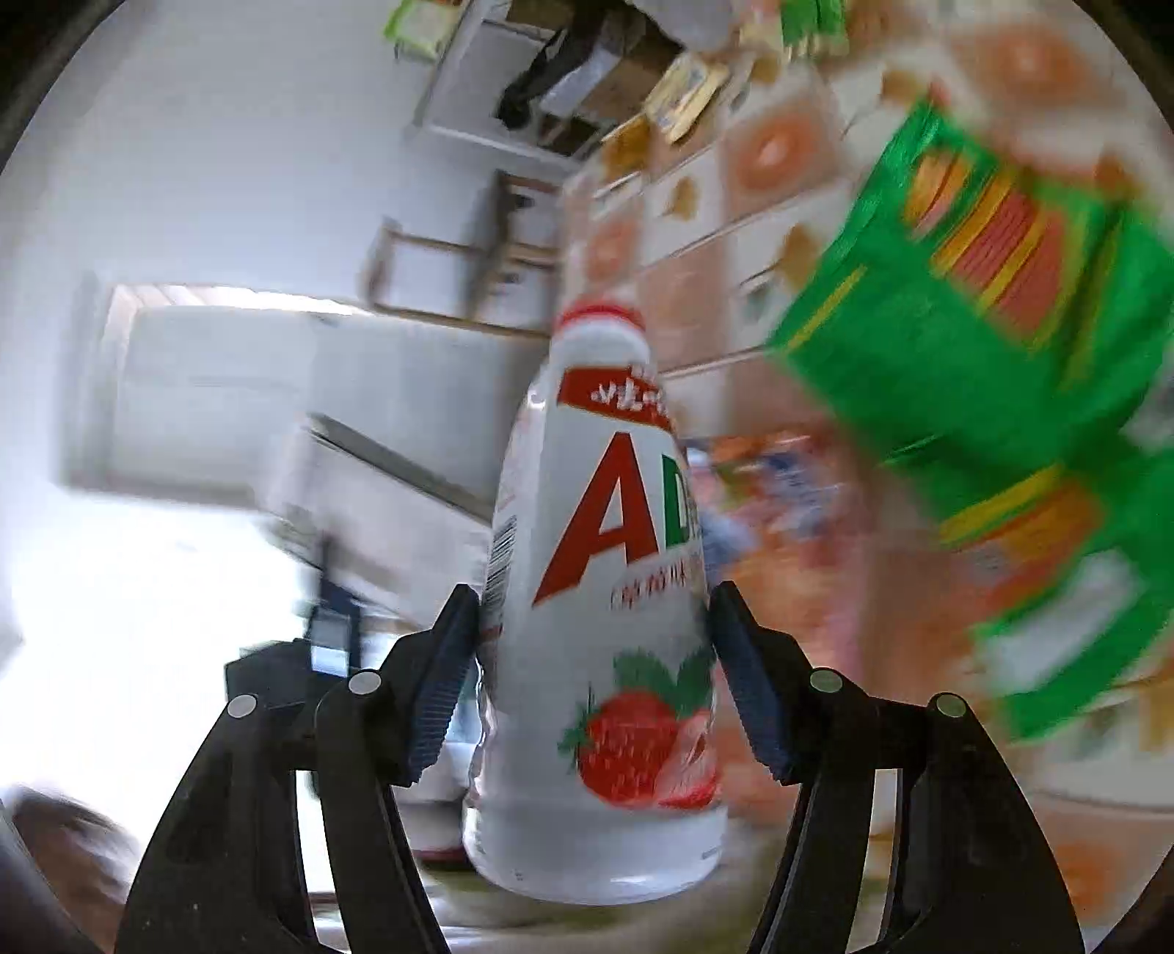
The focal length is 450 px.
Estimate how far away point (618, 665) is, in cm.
8.9
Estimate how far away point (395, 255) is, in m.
1.278
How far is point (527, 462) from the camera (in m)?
0.120
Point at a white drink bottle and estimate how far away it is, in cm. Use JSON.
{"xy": [610, 588], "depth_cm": 9.7}
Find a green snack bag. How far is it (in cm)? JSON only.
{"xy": [976, 353], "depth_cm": 10.0}
